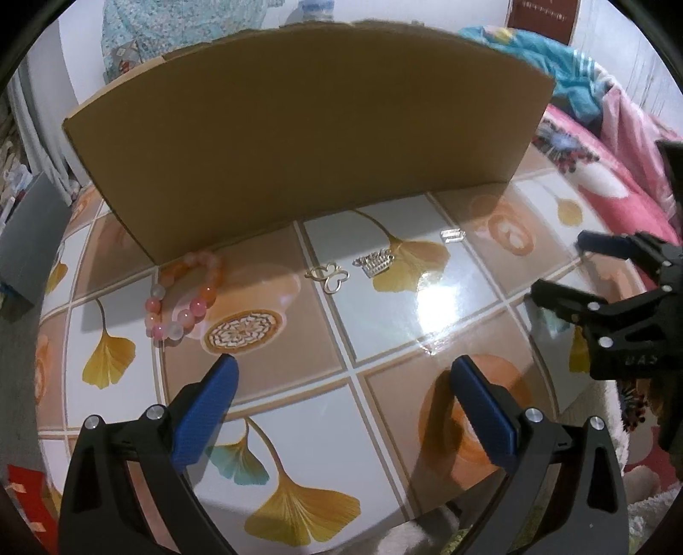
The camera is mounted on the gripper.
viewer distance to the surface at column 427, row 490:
87 millimeters.
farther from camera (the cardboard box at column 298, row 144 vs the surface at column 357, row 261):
The surface at column 357, row 261.
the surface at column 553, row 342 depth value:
120 millimeters.
